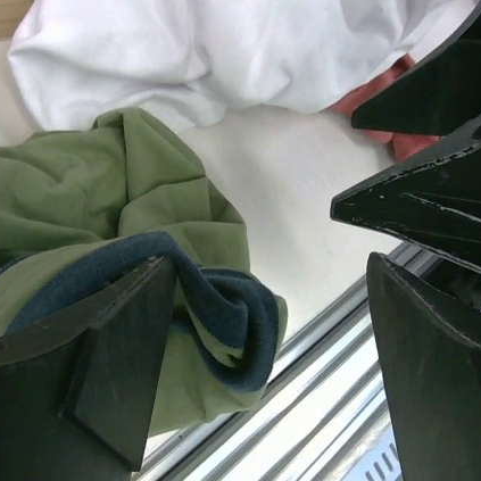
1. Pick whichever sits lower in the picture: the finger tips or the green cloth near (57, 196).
In the picture, the finger tips appear lower than the green cloth near (57, 196).
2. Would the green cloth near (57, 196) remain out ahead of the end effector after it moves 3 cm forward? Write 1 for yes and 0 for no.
1
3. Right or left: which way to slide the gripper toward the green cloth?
Left, judging by the image.
